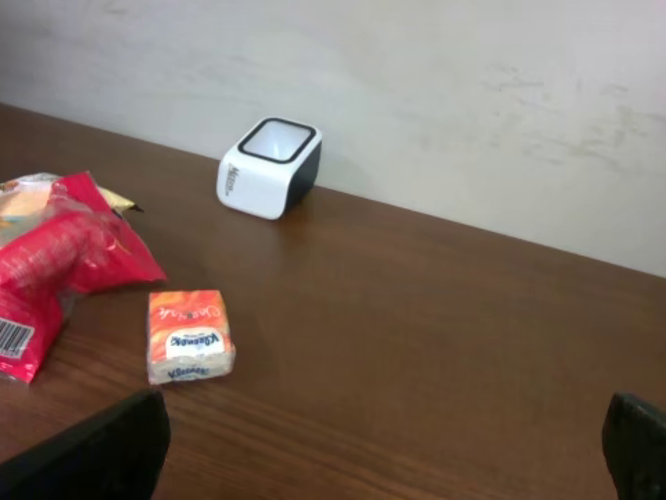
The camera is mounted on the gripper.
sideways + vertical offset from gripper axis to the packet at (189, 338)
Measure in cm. 13.3 centimetres to the left, 11.0 centimetres down
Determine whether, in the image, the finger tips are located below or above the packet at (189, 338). below
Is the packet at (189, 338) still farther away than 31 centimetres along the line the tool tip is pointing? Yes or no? no
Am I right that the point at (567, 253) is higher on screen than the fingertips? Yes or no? yes
